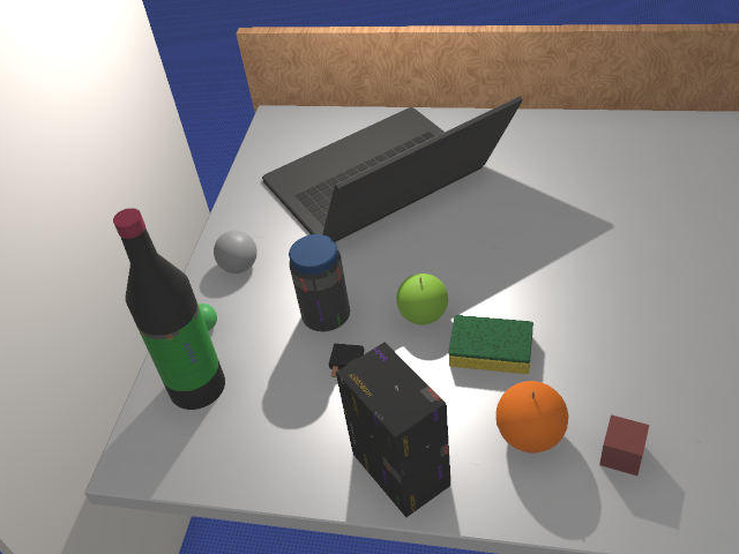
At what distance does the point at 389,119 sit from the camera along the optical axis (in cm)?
144.6

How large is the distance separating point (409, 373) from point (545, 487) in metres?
0.22

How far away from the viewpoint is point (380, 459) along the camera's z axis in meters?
0.90

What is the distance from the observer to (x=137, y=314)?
939mm

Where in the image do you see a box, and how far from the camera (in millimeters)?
(396, 427), 823 millimeters

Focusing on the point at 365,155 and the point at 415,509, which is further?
the point at 365,155

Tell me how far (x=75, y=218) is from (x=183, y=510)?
0.52 meters

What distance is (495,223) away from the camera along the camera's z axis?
125.3cm

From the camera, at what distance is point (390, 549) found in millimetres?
1694

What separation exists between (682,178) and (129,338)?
3.168ft

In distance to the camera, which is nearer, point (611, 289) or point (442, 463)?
point (442, 463)

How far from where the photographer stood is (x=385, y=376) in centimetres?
86.8

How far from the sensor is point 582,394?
102.4cm

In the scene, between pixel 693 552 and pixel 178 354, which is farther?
pixel 178 354

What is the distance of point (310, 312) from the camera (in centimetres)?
110.5

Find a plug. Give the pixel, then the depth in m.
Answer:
(344, 356), 1.086 m

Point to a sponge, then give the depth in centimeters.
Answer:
(491,344), 105.5 centimeters

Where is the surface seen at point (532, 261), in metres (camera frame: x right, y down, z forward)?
(0.234, -0.022, 1.190)

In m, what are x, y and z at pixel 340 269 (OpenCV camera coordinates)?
(-0.038, -0.010, 1.074)

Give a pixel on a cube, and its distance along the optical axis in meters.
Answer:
(624, 444), 0.921 meters

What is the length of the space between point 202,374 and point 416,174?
420 mm
